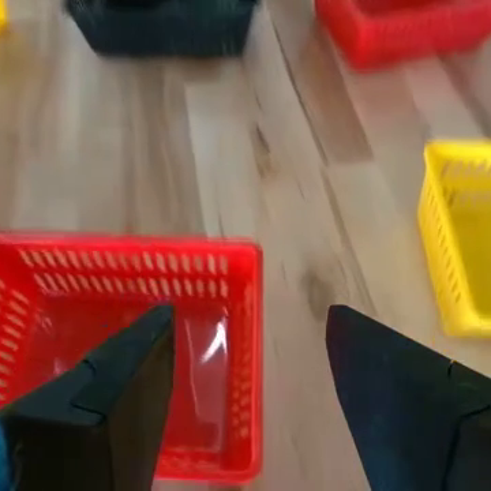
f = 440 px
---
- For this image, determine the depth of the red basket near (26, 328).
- Around 0.265 m
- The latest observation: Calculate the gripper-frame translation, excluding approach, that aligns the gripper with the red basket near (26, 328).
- Left: 0.127 m, down: 0.080 m
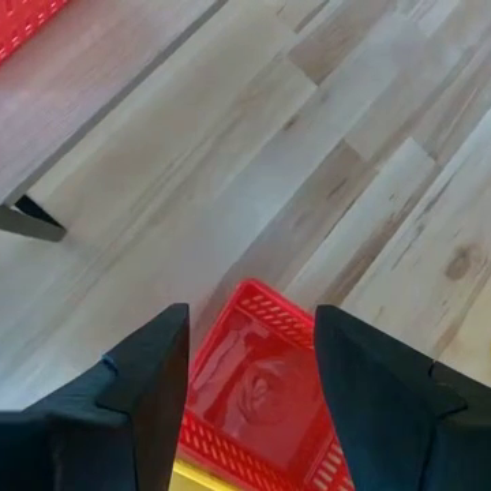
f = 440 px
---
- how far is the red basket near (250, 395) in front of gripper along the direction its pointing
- Around 0.179 m
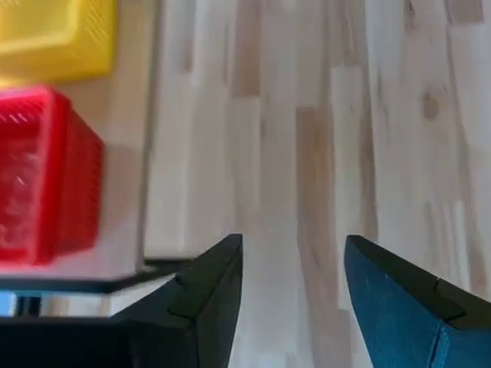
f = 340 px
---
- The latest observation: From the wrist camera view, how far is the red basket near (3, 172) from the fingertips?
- Around 0.282 m
